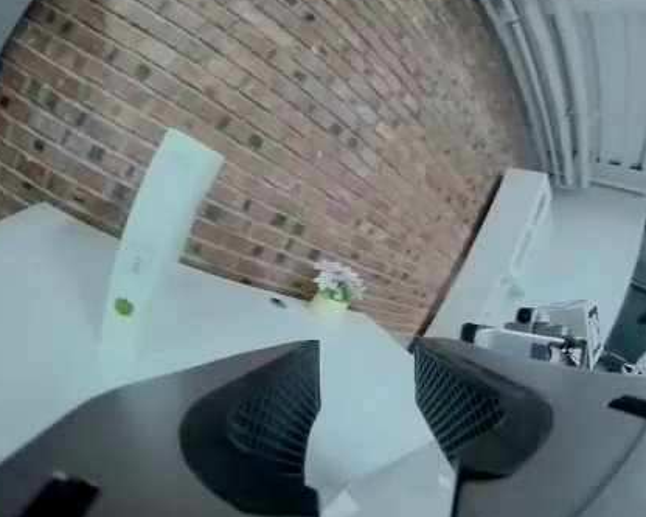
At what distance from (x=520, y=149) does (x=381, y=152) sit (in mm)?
1478

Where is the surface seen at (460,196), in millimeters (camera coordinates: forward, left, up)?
(1130, -766, 341)

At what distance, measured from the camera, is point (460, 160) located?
1022mm

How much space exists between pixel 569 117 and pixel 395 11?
5.340 feet

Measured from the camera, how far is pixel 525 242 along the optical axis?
1105 mm

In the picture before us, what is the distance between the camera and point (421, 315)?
139.4 cm

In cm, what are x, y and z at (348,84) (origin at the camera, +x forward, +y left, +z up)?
(65.3, -6.4, 58.0)

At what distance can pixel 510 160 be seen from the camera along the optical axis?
4.147 ft

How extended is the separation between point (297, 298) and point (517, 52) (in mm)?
1979

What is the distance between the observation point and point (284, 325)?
0.671m

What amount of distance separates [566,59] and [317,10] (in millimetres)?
1531

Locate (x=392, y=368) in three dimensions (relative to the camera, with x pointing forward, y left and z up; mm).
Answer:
(691, -204, -353)

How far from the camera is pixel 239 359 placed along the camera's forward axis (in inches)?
3.86

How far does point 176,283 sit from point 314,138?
1.884ft

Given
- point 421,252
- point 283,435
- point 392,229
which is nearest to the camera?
point 283,435

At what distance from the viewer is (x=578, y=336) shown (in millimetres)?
145

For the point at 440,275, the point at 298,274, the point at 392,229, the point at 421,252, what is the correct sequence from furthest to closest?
1. the point at 440,275
2. the point at 421,252
3. the point at 392,229
4. the point at 298,274

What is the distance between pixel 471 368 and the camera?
0.252 ft

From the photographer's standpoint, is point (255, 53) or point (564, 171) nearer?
point (255, 53)

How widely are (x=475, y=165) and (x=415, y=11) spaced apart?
885mm

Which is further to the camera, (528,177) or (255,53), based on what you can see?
(528,177)

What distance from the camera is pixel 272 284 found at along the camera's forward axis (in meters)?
0.847
